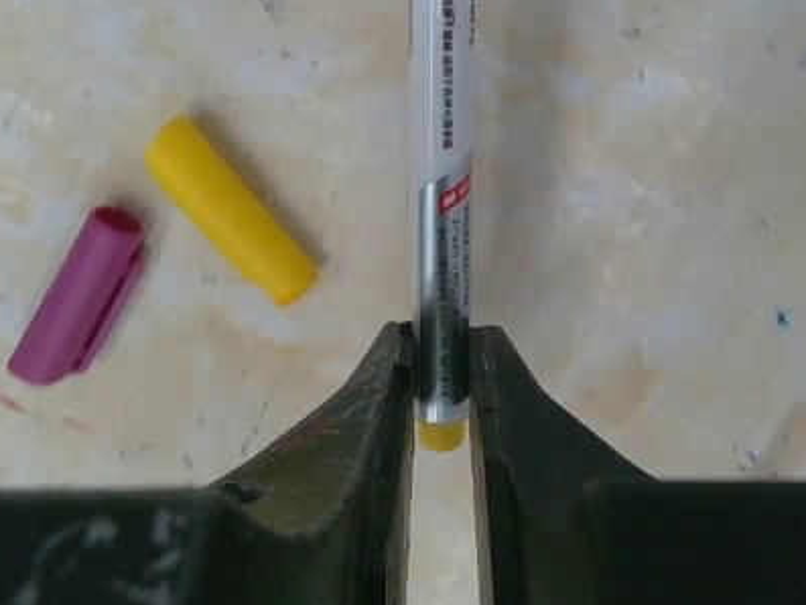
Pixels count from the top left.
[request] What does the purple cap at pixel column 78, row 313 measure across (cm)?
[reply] Around 1.4 centimetres across.
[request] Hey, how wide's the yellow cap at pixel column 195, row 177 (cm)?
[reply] Probably around 1.2 centimetres.
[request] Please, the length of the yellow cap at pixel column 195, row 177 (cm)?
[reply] I'd guess 4.1 centimetres.
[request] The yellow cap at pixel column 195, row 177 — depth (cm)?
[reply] 15.2 centimetres or so.
